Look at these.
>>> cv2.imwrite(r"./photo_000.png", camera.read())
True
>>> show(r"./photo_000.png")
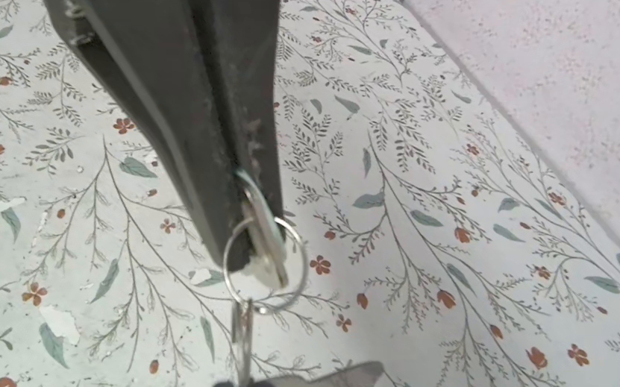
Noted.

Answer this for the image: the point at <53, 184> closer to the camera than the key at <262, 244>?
no

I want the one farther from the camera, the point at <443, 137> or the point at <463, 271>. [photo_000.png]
point at <443, 137>

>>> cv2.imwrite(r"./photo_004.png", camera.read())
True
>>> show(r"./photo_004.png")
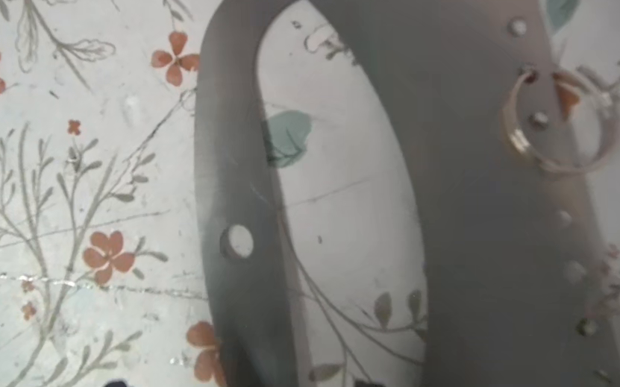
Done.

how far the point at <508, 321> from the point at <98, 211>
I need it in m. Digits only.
0.099

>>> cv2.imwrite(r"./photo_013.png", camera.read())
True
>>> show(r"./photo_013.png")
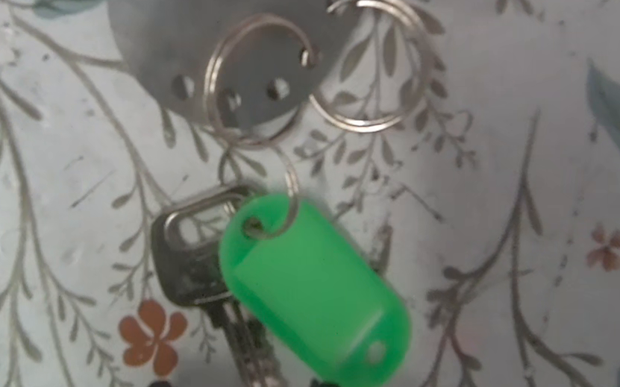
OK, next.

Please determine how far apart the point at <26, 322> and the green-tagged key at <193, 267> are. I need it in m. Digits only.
0.033

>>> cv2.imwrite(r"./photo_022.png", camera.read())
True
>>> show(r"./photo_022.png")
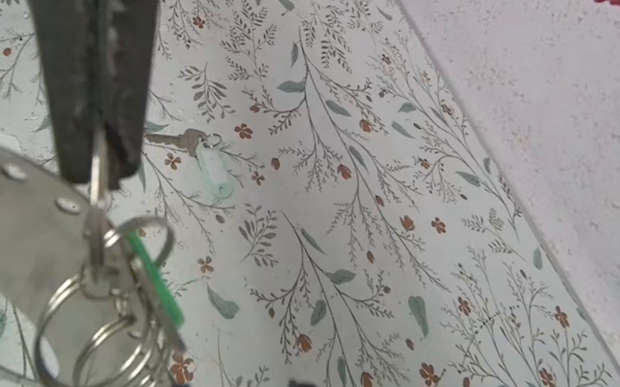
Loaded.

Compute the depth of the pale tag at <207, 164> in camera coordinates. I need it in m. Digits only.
0.403

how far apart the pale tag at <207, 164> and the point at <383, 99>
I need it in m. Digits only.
0.252

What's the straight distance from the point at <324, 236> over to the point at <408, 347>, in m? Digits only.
0.102

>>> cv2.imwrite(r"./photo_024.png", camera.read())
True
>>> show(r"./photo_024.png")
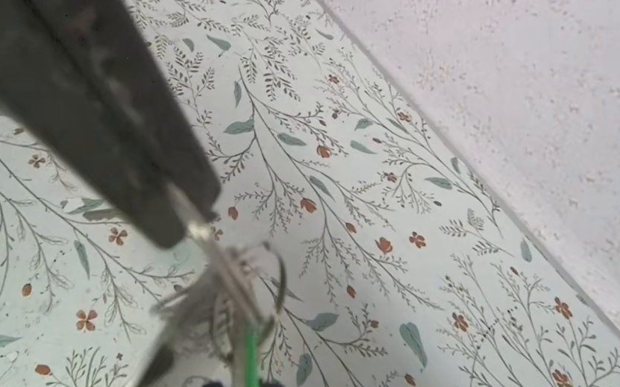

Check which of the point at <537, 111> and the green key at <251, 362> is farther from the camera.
point at <537, 111>

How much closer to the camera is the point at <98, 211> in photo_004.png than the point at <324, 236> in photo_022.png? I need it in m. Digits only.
0.313

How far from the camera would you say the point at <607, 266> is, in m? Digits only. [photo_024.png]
0.562

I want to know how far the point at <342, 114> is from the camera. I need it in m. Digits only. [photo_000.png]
0.543

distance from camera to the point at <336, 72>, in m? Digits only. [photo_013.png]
0.098

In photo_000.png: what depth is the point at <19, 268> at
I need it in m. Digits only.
0.325

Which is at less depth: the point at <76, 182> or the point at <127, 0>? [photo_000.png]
point at <127, 0>

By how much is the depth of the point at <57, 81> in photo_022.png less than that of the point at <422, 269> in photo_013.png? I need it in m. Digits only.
0.048

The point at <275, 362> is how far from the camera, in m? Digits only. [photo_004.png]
0.123

